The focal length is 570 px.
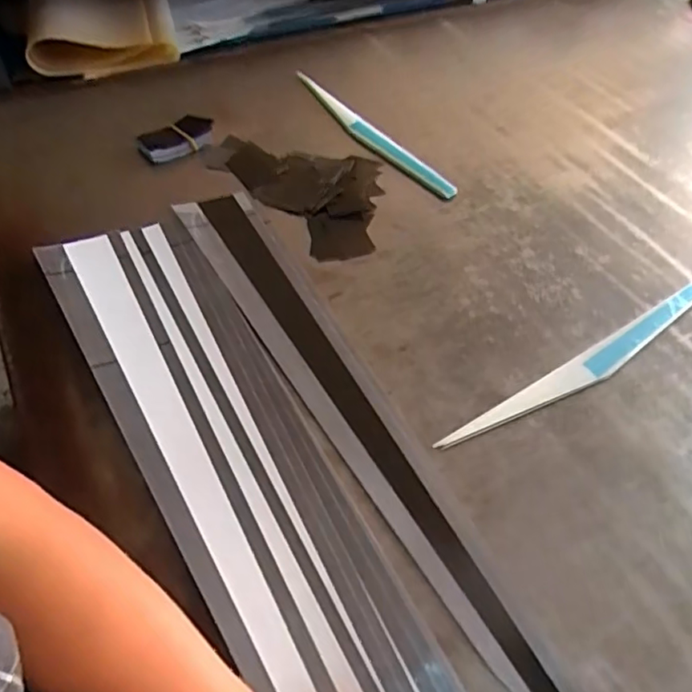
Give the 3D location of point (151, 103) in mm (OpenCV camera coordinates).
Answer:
(-357, -449, 1050)

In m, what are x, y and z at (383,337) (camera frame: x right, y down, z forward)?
(0.042, -0.009, 0.631)

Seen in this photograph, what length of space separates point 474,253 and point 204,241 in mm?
336

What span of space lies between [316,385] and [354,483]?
11.0 cm

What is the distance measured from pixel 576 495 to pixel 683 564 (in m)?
0.097

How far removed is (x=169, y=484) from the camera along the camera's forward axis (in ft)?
1.718

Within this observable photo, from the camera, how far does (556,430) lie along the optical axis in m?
0.572

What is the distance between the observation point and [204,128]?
814mm

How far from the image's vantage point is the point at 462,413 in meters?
0.576

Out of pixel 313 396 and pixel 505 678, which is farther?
pixel 313 396

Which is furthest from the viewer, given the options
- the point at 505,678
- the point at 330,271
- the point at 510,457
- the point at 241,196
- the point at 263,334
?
the point at 241,196

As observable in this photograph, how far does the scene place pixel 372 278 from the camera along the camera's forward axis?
0.688 m

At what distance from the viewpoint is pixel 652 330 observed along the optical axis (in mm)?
642

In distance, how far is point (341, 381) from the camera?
59.0 cm

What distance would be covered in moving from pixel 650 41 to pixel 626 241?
82.0 cm

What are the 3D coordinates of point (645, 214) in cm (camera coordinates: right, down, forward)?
(41.7, -18.3, 77.5)

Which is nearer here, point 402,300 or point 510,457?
point 510,457

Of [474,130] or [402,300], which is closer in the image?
[402,300]

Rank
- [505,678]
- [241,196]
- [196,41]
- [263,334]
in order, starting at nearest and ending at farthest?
[505,678] → [263,334] → [241,196] → [196,41]

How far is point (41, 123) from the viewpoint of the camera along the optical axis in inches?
33.65

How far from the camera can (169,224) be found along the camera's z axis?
722 mm

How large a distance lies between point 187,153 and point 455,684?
2.385 feet

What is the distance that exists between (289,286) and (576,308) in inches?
13.51
